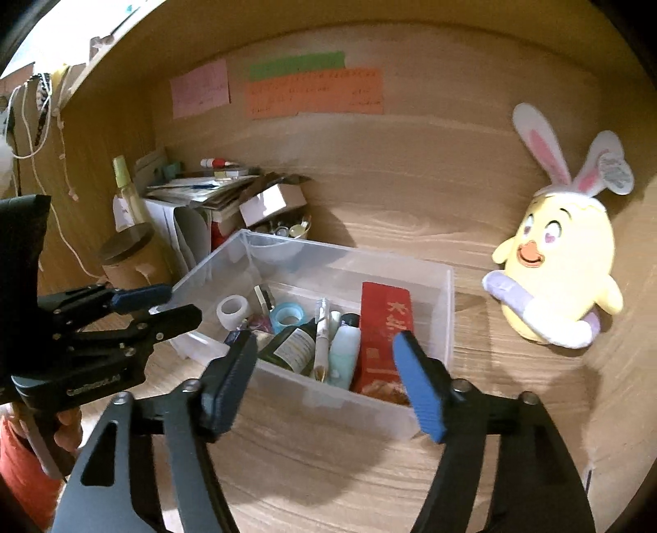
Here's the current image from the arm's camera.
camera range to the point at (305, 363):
208 mm
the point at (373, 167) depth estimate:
319 mm
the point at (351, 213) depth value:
372 mm
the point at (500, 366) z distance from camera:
210 mm
